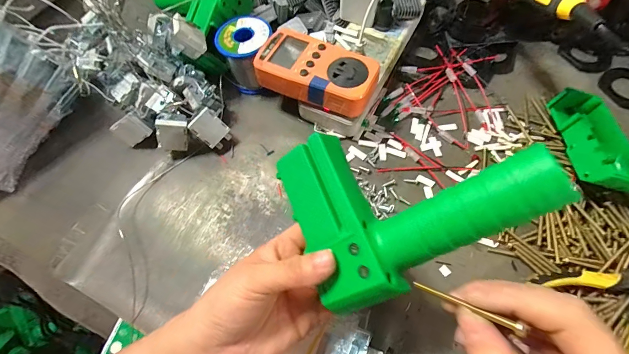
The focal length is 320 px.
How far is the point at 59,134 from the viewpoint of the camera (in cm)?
39.3

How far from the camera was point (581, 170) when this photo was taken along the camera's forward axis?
0.953 feet

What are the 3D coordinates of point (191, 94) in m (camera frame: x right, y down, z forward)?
(-0.140, -0.093, 0.360)

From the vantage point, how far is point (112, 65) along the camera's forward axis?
0.391 m

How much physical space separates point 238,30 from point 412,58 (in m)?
0.220

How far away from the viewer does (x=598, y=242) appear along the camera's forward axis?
0.289 meters

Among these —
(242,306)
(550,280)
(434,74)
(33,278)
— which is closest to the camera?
(242,306)

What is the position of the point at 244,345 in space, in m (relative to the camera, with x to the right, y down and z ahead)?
(-0.045, 0.107, 0.201)

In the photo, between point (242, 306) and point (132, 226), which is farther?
point (132, 226)

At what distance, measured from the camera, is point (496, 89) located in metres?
0.389

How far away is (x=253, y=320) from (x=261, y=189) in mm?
169

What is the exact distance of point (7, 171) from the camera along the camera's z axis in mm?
360

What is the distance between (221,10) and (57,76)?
0.661 feet

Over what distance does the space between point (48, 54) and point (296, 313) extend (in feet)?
1.254

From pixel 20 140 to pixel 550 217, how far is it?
1.861ft

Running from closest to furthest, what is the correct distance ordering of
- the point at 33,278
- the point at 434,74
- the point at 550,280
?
the point at 550,280, the point at 33,278, the point at 434,74

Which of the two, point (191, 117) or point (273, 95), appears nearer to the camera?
point (191, 117)

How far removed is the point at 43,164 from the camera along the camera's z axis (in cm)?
38.0

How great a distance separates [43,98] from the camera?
0.360 meters

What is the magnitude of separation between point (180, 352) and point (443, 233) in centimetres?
17.6

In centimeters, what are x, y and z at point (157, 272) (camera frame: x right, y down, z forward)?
(-15.5, 9.4, 31.3)

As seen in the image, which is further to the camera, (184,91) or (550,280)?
(184,91)

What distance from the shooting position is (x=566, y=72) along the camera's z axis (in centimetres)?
39.6
